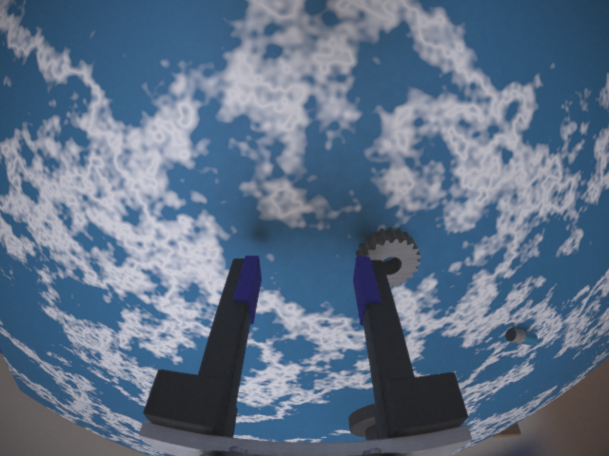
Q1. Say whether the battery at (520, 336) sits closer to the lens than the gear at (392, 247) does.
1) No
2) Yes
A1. 1

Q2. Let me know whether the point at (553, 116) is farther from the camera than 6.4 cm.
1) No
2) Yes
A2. 2

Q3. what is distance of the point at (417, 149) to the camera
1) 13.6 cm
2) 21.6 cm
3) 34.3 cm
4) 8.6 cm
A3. 1

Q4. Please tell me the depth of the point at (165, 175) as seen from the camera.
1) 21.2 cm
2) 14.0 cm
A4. 2

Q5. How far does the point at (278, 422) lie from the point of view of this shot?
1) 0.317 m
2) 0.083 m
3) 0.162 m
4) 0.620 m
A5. 1

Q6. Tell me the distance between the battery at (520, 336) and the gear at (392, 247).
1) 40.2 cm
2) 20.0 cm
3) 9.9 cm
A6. 2

